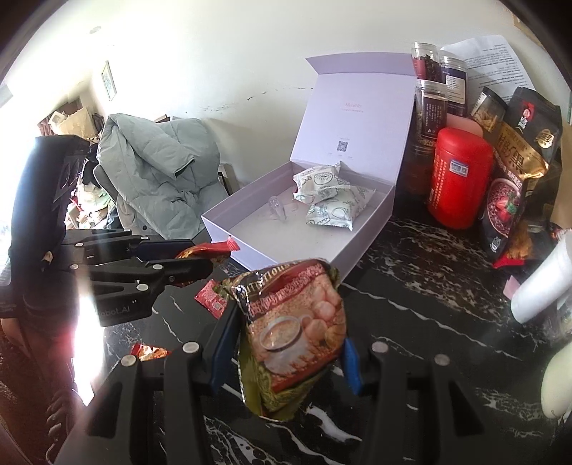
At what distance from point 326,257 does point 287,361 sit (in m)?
0.231

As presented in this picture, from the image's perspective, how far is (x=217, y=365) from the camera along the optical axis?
7.0cm

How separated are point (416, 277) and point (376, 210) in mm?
105

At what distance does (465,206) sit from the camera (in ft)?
0.833

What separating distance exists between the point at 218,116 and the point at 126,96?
1.176 metres

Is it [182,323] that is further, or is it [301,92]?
[301,92]

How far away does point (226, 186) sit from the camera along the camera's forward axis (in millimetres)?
1011

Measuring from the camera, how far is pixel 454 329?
0.609 ft

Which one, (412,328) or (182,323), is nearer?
(412,328)

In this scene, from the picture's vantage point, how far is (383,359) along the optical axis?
0.220ft

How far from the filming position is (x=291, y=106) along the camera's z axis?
0.565m

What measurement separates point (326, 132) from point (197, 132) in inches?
26.29

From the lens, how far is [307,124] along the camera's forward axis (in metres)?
0.402

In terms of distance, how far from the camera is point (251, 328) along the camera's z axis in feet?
0.302

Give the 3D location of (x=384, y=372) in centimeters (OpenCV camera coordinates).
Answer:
(3.4, 4.3, 6.0)

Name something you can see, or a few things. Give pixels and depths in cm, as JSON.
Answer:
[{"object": "oatmeal sachet", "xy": [292, 340], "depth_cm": 8.6}, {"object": "black marble table", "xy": [411, 321], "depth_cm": 21.1}]

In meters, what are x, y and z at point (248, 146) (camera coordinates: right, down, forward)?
(-0.135, -0.391, 0.778)

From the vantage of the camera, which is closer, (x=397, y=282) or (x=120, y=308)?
(x=120, y=308)
